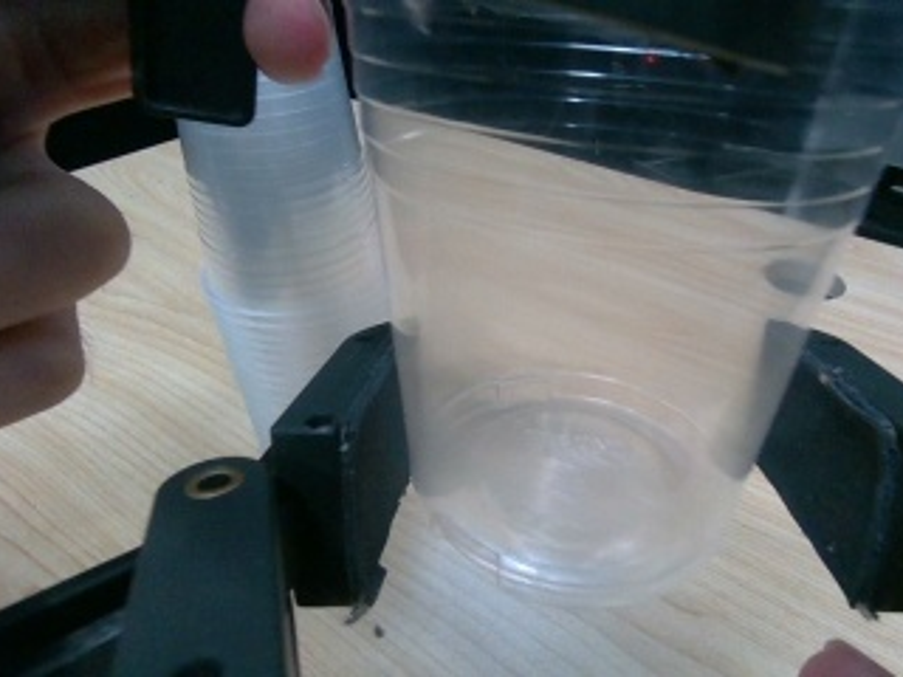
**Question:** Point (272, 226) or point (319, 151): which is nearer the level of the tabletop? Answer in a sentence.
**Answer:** Point (272, 226) is lower.

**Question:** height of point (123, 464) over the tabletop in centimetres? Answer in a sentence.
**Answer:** Its height is 0.0 cm.

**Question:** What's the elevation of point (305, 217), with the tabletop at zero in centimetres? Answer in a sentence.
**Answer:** It's 12.1 cm up.

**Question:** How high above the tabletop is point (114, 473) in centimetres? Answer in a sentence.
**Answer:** Its height is 0.0 cm.

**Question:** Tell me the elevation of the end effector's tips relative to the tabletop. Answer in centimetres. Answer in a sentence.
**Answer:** I'd estimate 14.0 cm.

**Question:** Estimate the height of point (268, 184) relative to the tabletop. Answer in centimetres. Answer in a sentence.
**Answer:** Its height is 13.3 cm.

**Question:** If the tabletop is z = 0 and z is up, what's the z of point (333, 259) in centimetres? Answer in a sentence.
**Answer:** It's 10.4 cm up.

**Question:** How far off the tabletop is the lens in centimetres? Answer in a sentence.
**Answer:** It's 21.4 cm up.

